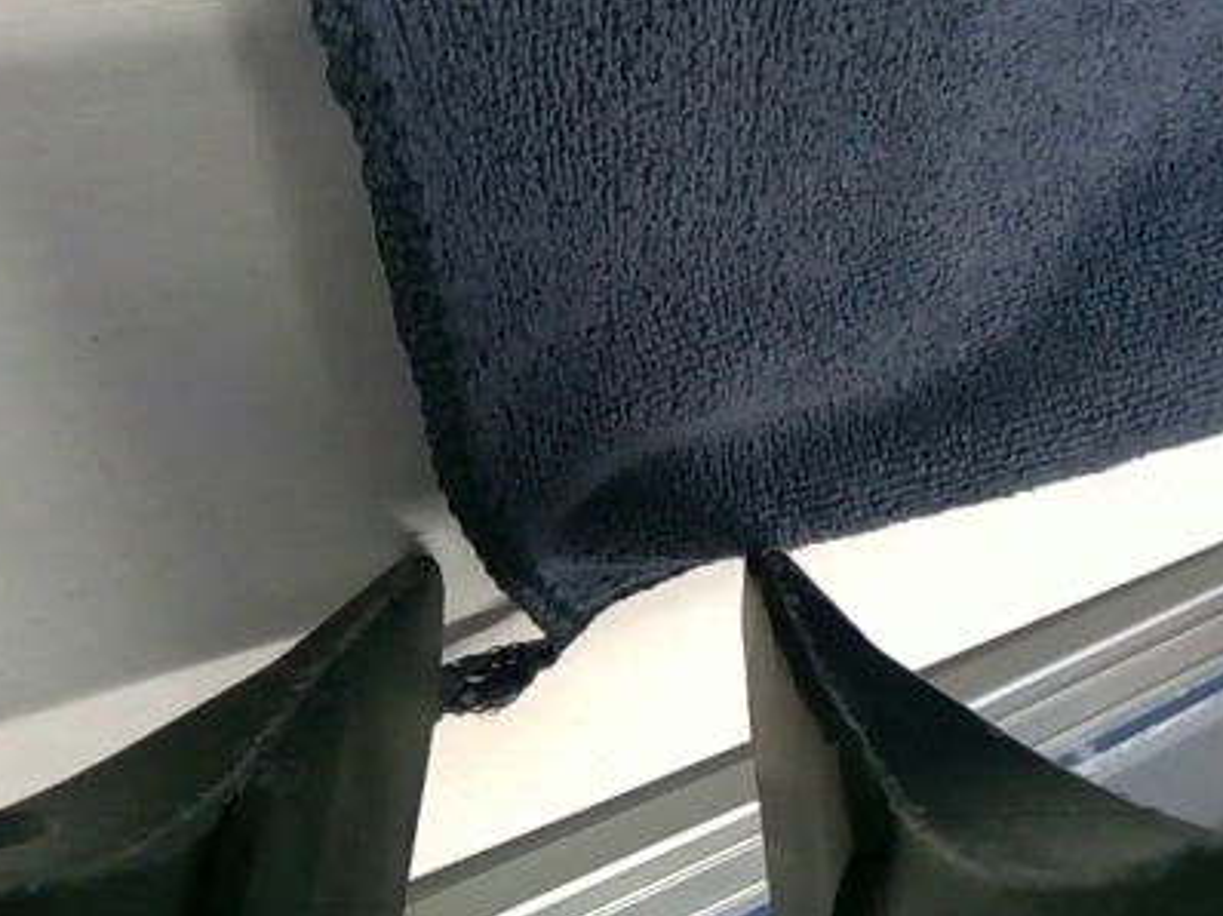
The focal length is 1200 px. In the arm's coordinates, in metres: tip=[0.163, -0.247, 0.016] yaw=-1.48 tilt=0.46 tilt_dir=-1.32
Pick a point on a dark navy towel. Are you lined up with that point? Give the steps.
Dark navy towel: at (917, 50)
Where the gripper would land: (593, 564)
Gap right in the picture ≈ 0.037 m
Gap up in the picture ≈ 0.061 m
Picture right, in the arm's axes = (cos(yaw), sin(yaw)) = (cos(-1.48), sin(-1.48)) = (0.091, -0.996)
Picture up, in the arm's axes = (-sin(yaw), cos(yaw)) = (0.996, 0.091)
Move = gap right * picture right + gap up * picture up = 0.037 * (0.091, -0.996) + 0.061 * (0.996, 0.091) = (0.064, -0.031) m
Target = tip + move = (0.163, -0.247) + (0.064, -0.031) = (0.227, -0.278) m
Length of the move = sqrt(0.064^2 + (-0.031)^2) = 0.071 m
Lined up (within 0.02 m)? 0.071 >= 0.02, so no
